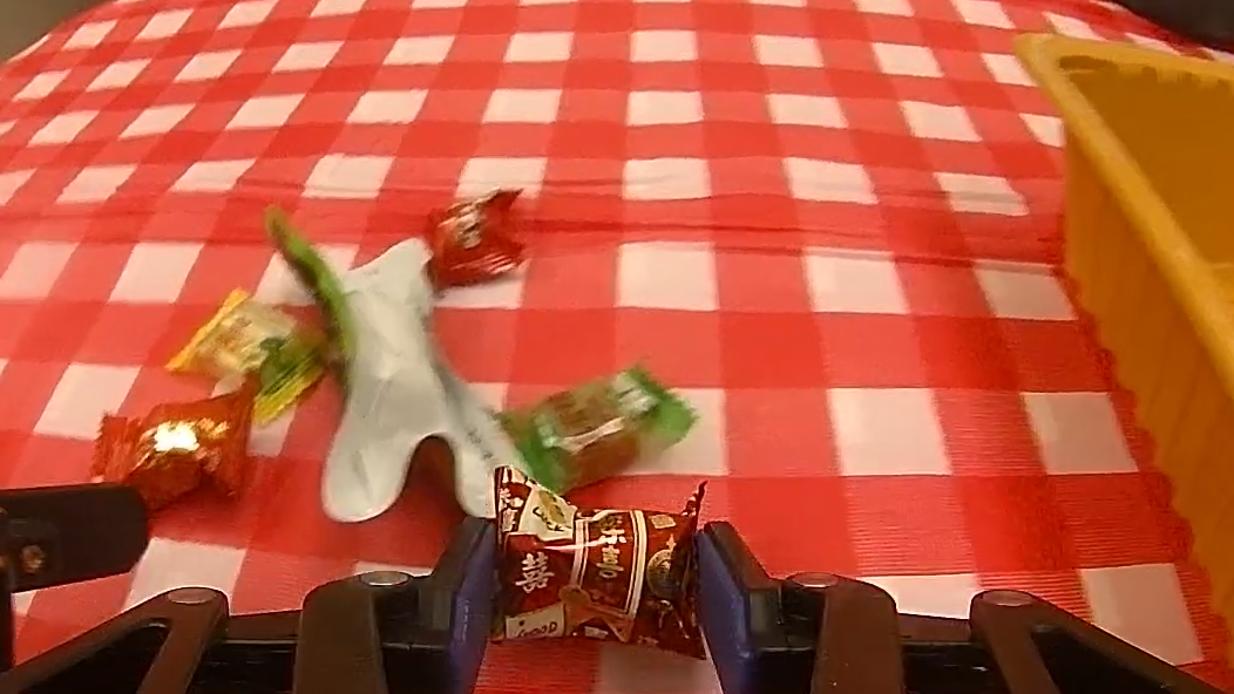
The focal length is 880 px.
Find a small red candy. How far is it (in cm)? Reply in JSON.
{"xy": [476, 237], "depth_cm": 24.8}
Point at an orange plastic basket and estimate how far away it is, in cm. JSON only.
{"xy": [1186, 272], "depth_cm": 15.1}
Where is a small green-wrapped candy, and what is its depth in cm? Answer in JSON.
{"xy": [599, 430], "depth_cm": 19.6}
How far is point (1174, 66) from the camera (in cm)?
22.4
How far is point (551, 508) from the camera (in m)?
0.14
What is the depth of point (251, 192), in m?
0.29
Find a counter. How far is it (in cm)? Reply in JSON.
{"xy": [717, 84], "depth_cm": 34.2}
